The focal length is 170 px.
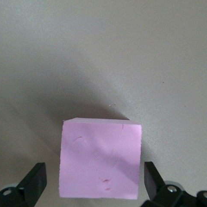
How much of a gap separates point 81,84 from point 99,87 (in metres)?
0.020

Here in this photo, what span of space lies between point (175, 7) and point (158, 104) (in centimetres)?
11.8

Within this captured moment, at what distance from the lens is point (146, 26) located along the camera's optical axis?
0.636 feet

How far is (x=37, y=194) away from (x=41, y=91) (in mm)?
105

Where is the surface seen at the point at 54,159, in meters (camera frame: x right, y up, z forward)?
(-0.054, -0.062, 0.185)

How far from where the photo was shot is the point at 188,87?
191 millimetres

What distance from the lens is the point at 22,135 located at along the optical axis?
0.609 ft

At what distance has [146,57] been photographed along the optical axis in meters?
0.192

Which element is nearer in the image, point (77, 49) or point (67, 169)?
point (67, 169)

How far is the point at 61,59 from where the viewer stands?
0.190 meters

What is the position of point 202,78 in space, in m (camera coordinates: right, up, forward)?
(0.116, 0.030, 0.192)

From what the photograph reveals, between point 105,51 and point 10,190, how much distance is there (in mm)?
157

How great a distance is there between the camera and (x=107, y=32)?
0.633 feet

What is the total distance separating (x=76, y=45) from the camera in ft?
0.628

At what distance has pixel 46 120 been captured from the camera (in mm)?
187

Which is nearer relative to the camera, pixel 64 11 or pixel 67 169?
pixel 67 169
